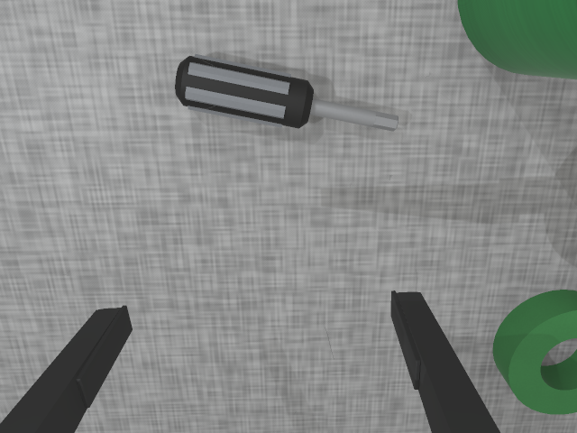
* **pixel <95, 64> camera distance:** 18.7 cm.
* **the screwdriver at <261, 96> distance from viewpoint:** 17.1 cm.
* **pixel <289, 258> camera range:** 21.7 cm.
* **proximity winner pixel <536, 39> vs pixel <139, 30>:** Pixel <536, 39>.
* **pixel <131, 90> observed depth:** 19.1 cm.
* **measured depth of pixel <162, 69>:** 18.7 cm.
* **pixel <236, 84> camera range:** 17.0 cm.
